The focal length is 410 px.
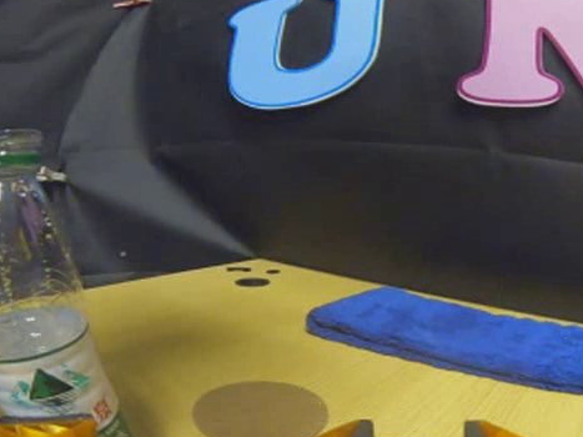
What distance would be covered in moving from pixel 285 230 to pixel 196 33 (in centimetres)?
52.5

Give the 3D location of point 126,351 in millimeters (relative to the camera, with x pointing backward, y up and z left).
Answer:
(-373, -142, 183)

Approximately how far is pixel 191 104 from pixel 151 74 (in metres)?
0.180

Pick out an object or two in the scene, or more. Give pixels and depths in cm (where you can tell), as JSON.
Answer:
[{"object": "round brown coaster", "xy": [259, 413], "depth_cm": 25.8}, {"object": "folded blue towel", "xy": [483, 341], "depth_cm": 32.6}, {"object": "bottle", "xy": [21, 322]}]

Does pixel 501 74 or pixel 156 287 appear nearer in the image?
pixel 501 74

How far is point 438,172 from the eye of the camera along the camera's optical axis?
472 mm

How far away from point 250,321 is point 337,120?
1.091 ft

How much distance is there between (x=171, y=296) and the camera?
559 mm

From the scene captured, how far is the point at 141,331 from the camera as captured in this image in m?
0.428

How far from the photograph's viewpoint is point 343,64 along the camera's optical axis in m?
0.538

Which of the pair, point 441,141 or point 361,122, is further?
point 361,122

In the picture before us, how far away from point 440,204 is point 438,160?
0.064m

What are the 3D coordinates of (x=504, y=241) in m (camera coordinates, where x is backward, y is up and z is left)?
(-0.425, -0.026, -0.252)

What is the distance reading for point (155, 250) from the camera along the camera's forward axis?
83.0 centimetres

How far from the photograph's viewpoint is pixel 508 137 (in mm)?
404

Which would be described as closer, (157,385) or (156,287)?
(157,385)

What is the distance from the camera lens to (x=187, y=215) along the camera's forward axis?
2.646ft

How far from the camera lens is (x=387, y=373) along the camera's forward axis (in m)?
0.311
